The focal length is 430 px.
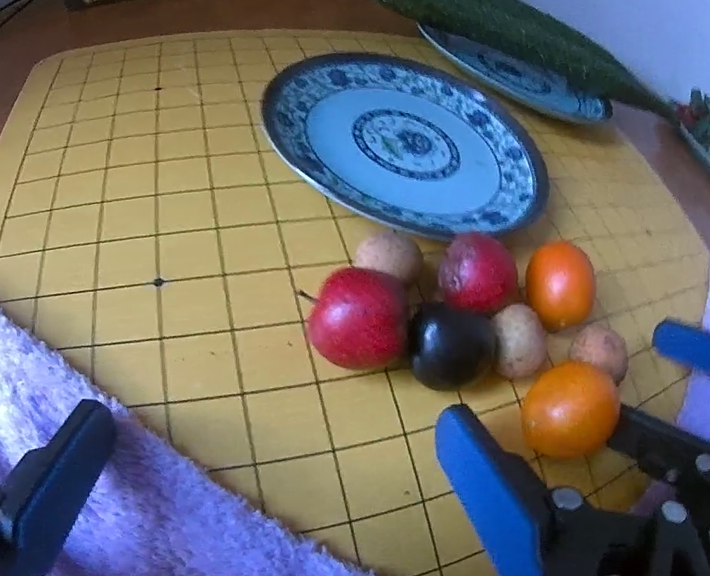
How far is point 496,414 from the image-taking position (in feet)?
0.464

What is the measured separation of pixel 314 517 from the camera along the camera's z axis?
0.361 feet

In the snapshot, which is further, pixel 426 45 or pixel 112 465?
pixel 426 45

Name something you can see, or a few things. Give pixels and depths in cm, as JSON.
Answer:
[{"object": "red apple", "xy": [359, 317], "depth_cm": 11.9}, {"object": "yellow grid mat", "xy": [163, 201], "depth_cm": 16.0}, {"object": "empty blue-and-white plate", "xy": [402, 145], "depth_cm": 20.7}, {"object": "dark plum", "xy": [451, 345], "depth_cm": 12.6}]

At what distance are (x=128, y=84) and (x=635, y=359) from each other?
0.306 meters

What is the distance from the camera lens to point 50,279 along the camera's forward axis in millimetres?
129

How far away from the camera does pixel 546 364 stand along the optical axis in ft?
0.519

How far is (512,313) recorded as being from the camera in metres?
0.139

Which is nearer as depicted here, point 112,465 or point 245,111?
point 112,465

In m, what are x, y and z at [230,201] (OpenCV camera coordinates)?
(-0.050, -0.036, 0.167)

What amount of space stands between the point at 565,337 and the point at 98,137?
0.769 feet

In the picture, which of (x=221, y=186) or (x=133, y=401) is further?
(x=221, y=186)

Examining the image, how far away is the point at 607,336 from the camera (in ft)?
0.472

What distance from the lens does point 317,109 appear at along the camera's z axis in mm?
209

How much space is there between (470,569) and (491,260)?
100 millimetres

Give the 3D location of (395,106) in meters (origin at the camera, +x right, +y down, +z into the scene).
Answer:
(0.026, -0.101, 0.227)

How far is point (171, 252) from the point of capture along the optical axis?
0.148 meters

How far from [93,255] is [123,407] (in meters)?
0.065
